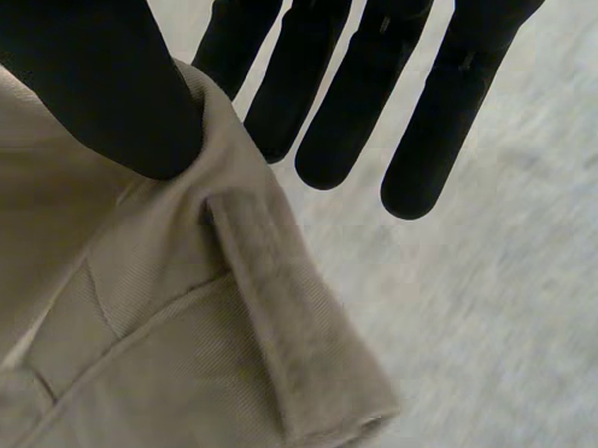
| measured depth of pixel (410, 382) (millimetres) | 602 |
| pixel (570, 149) distance from viewpoint (millimetres) | 565 |
| pixel (299, 181) / pixel (581, 140) distance (millimetres) | 339 |
| pixel (469, 365) distance from viewpoint (millimetres) | 586 |
